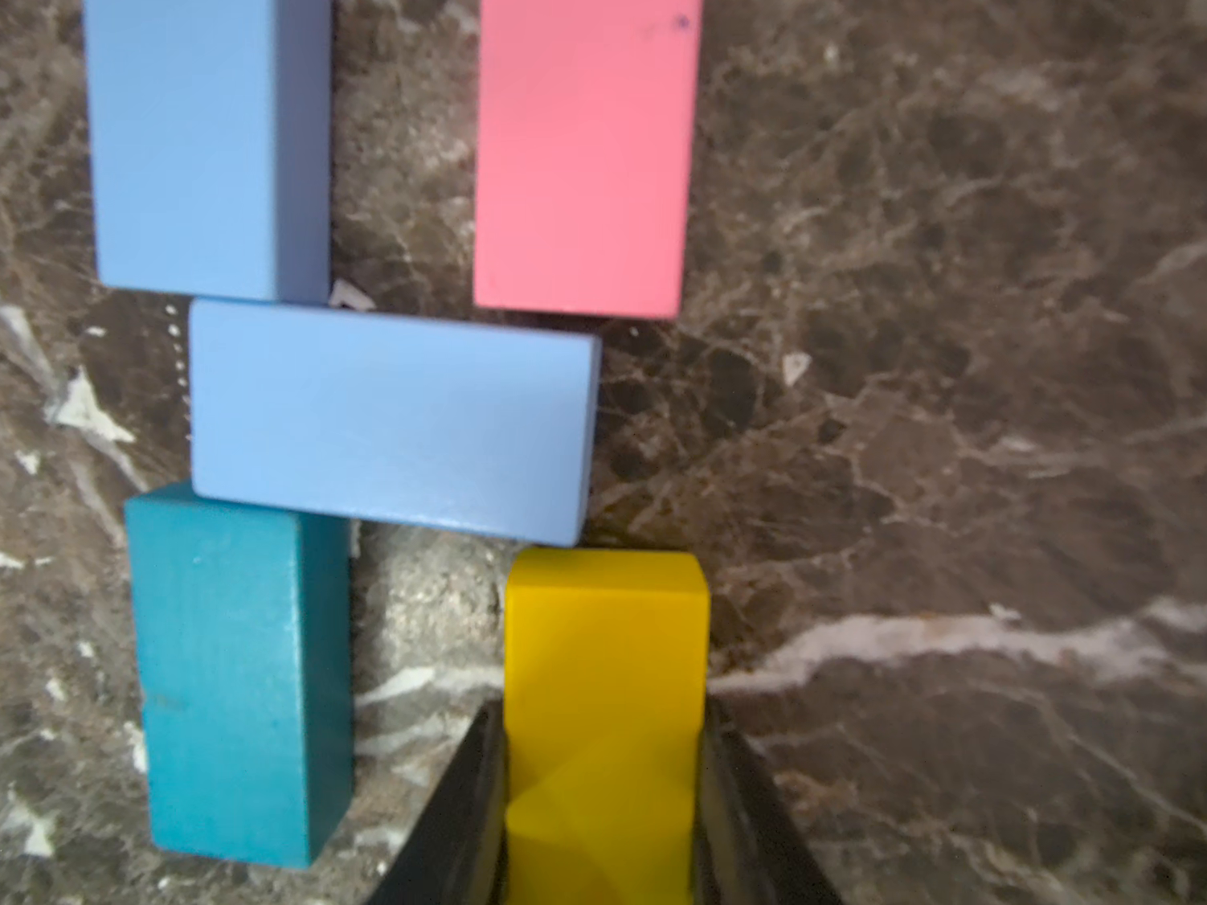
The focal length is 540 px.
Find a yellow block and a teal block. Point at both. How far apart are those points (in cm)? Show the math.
Yellow block: pixel (606, 612), depth ≈ 8.0 cm
Teal block: pixel (242, 598), depth ≈ 8.7 cm
Gap in the image plane ≈ 5.8 cm
Depth gap = 8.7 - 8.0 = 0.7 cm
Total distance = √(gap in the image plane² + depth gap²) = √(5.8² + 0.7²) = 5.8 cm
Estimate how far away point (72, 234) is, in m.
0.096
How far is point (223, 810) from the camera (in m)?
0.093
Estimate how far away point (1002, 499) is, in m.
0.088
